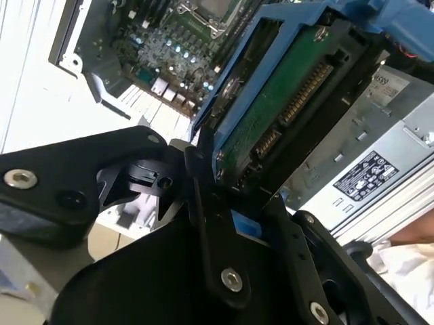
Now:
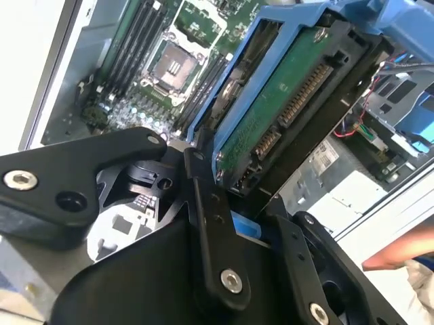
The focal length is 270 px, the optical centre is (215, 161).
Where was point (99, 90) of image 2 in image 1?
[131, 16]
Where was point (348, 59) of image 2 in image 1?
moved
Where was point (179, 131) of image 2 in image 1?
[218, 68]
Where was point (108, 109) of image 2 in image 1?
[139, 42]
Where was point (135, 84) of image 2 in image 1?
[171, 11]
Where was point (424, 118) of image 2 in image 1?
out of view
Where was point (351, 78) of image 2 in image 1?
on the gripper
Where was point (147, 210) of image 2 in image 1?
hidden
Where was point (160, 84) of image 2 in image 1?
[199, 11]
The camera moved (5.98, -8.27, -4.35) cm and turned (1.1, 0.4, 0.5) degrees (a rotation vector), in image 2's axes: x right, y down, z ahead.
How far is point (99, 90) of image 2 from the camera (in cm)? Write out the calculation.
Match in image 1: (131, 16)
Lens distortion: small
Without the rotation = (131, 16) rotated by (-1.1, -0.4, -0.5) degrees = (129, 23)
Parallax in y = 23 - 90 = -67 px
Pixels from centre = 23 - 161 = -138 px
Depth = (focal length * move down - pixels from centre * move ahead) / parallax = (270 * (-8.27) - (-138) * (-4.35)) / (-67) = (-2232.9 - 600.3) / (-67) = -2833.2 / (-67) = 42.3 cm
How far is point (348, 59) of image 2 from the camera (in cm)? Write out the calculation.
Match in image 1: it moved, so can't triangulate
Depth by eye: about 8.7 cm
